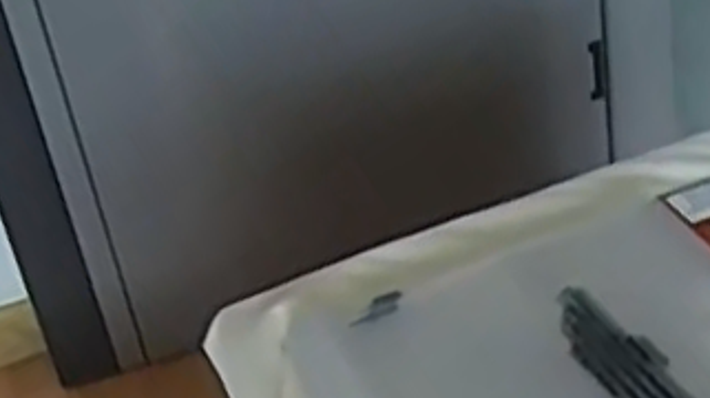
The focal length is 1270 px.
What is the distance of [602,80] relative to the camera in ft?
6.710

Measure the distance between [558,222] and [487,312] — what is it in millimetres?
94

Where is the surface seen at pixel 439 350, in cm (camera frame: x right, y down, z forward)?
(4.0, 7.2, 60.5)

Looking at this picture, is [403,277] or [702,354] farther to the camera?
[403,277]

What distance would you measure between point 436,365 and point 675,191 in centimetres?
20.1

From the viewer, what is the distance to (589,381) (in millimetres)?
565

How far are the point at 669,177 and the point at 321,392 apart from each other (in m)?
0.248

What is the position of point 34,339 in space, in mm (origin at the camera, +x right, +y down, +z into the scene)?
(-478, 210, 1987)

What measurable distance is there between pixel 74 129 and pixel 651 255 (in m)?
1.418

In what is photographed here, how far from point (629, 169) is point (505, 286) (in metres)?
0.146

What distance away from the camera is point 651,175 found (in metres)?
0.728

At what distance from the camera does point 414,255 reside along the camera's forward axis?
2.251 ft

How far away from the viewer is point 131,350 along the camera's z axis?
193.8cm

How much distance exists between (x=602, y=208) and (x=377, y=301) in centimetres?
14.4

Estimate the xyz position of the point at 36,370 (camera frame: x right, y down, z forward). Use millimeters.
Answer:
(-472, 255, 1977)

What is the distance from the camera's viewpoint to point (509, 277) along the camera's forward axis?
2.118ft

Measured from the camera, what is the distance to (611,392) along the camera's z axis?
55.9 cm

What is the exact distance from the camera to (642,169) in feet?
2.416

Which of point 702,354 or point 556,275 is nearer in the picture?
point 702,354

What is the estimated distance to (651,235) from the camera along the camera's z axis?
668 mm
